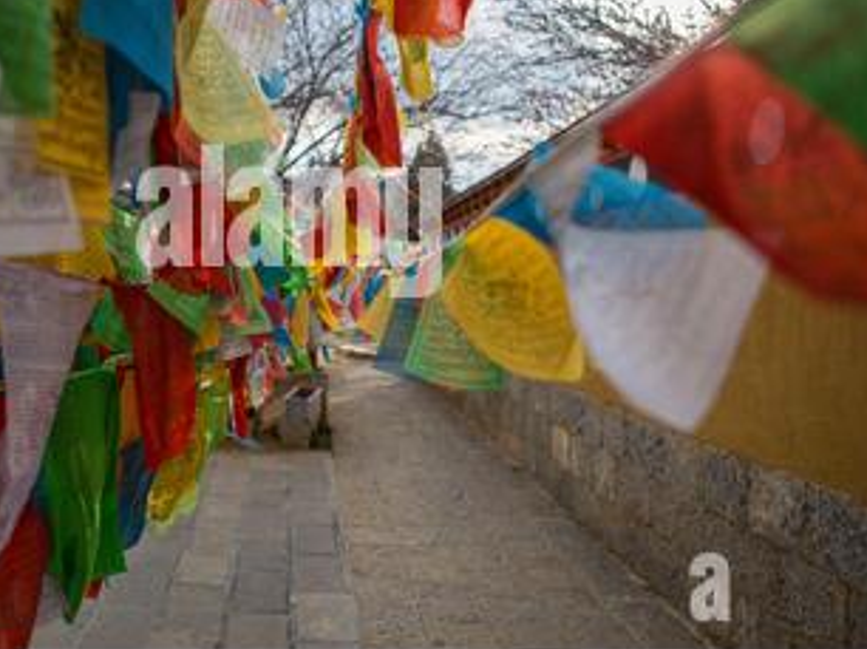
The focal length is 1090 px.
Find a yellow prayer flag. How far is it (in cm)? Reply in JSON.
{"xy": [514, 304], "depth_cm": 156.2}
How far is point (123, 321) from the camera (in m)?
1.816
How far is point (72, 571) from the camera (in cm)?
162.9
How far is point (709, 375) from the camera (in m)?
1.096
